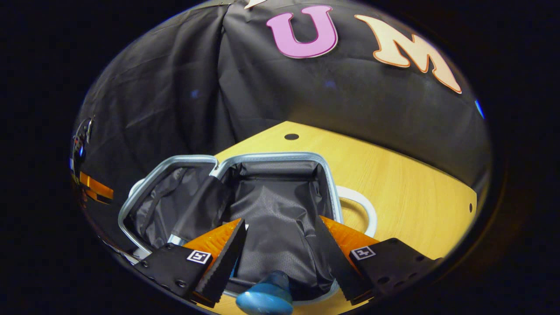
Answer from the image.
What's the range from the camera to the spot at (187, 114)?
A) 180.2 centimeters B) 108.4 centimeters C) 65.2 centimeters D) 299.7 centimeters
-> C
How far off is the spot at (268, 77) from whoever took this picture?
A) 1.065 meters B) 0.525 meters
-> B
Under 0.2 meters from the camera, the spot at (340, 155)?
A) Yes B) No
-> B
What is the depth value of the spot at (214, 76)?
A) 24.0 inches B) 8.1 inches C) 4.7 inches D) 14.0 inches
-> A
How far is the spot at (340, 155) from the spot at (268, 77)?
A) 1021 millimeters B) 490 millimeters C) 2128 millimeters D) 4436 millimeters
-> B
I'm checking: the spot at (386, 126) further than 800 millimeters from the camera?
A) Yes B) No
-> B
